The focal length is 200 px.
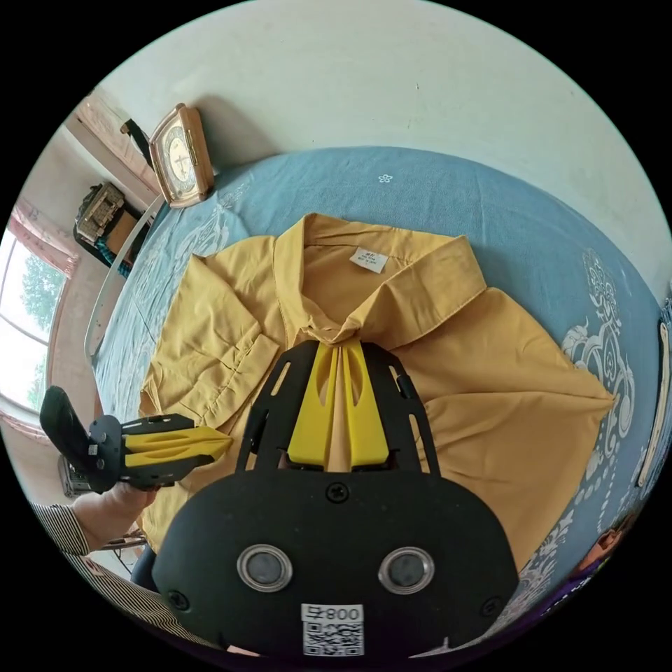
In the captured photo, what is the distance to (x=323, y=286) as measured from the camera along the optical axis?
232mm

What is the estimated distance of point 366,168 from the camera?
27.3cm

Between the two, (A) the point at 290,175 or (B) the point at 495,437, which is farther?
(A) the point at 290,175

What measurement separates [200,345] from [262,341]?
4.99 inches

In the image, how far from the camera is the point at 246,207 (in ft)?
1.126

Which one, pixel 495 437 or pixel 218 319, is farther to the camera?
pixel 218 319

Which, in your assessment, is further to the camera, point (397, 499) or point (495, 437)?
point (495, 437)

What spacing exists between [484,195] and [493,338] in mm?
236

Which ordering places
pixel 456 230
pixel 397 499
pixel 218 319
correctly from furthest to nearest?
pixel 218 319 → pixel 456 230 → pixel 397 499

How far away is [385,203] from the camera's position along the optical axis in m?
0.242

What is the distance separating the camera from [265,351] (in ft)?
0.754

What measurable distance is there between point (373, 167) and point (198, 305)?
39.3 cm

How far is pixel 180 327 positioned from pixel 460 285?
1.374 feet

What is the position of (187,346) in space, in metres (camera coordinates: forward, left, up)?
(0.272, 0.254, -0.006)

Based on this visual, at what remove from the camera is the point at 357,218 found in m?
0.249

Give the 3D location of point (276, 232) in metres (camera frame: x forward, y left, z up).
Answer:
(0.289, 0.106, 0.185)

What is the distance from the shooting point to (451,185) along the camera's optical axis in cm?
21.9

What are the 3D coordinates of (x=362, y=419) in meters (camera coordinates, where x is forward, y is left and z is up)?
(0.072, -0.009, -0.029)

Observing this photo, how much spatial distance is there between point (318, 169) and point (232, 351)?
390 mm

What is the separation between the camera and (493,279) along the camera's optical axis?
17.9 cm

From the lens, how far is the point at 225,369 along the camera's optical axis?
242 mm

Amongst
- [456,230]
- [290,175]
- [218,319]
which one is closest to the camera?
[456,230]

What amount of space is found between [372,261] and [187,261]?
1.465 ft
